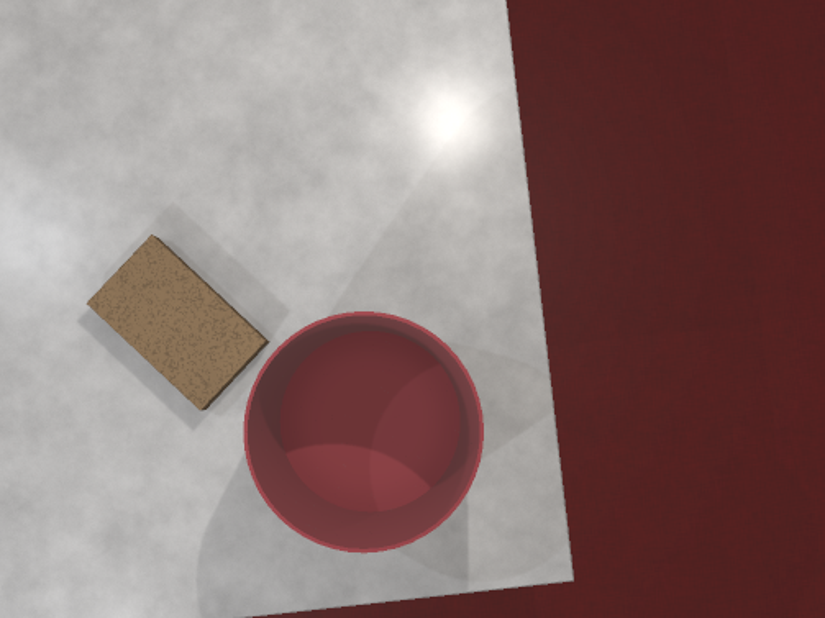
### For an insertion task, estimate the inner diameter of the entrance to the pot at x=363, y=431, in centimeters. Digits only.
23.2

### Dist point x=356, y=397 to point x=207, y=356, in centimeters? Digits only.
18.2

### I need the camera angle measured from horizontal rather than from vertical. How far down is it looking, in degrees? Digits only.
87

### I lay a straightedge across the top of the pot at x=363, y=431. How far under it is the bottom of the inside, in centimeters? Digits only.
20.6

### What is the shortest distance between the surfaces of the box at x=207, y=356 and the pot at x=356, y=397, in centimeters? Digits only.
3.9

